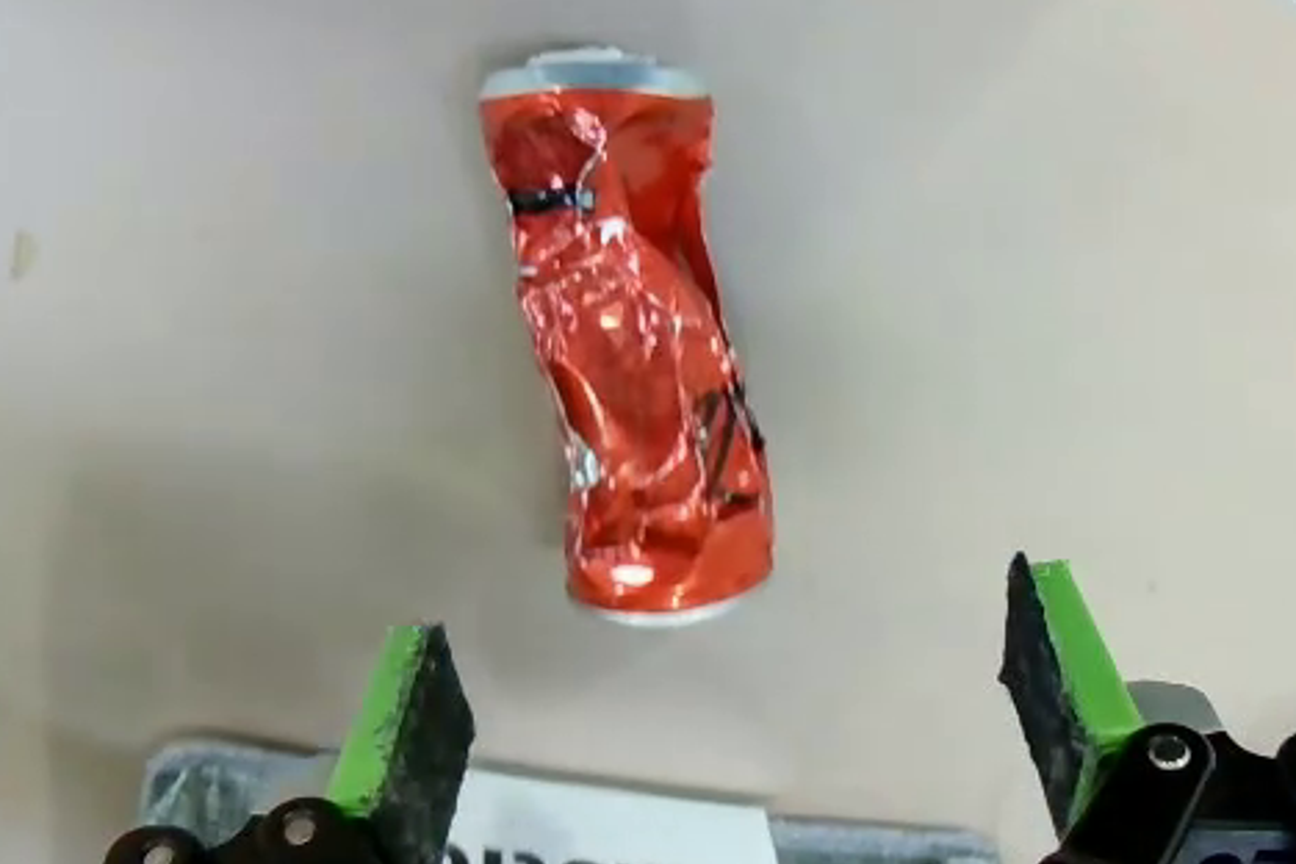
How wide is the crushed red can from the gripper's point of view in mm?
42
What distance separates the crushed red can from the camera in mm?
219
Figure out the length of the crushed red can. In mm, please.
124
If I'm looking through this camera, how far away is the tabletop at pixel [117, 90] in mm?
215
